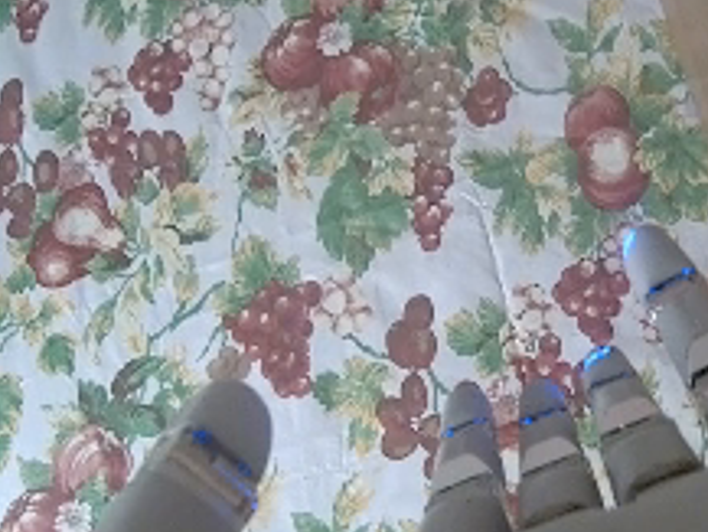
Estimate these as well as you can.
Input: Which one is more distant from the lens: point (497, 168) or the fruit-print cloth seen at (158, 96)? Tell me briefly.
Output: The fruit-print cloth seen at (158, 96), I'd say.
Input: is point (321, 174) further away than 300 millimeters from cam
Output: yes
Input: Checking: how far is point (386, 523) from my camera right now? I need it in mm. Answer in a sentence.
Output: The depth is 557 millimeters.
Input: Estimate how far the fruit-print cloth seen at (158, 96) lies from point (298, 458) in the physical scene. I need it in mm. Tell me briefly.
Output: 320 millimeters
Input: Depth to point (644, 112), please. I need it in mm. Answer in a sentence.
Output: It's 563 millimeters away.
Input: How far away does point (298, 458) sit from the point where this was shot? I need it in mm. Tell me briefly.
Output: Around 592 millimeters.
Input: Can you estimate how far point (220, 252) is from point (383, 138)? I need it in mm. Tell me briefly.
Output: About 161 millimeters, straight-line.
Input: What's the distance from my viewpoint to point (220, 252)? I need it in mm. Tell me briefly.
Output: Maybe 655 millimeters.
